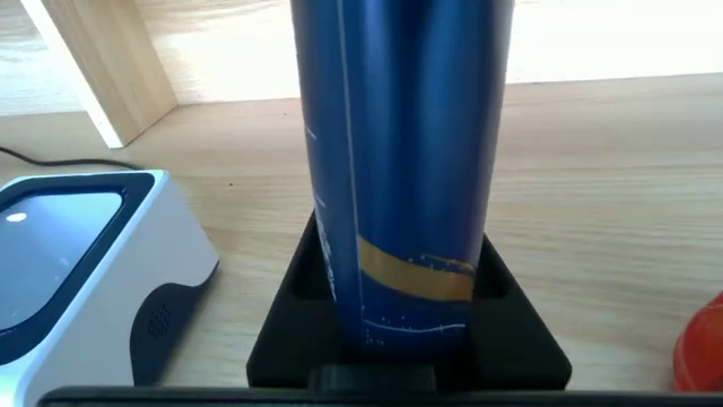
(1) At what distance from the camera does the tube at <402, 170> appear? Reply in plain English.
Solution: The range from the camera to the tube at <402, 170> is 5.2 cm.
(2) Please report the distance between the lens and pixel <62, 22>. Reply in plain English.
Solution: The camera sees pixel <62, 22> at a depth of 32.3 cm.
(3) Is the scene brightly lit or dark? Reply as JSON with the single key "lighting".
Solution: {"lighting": "bright"}
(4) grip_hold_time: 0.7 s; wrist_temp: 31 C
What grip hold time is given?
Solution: 0.7 s
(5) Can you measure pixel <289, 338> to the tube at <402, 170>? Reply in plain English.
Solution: The estimated distance from the tube at <402, 170> to pixel <289, 338> is 4.0 cm.
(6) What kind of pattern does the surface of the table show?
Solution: It has a light wood-grain pattern.
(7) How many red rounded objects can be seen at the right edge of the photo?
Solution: Just one
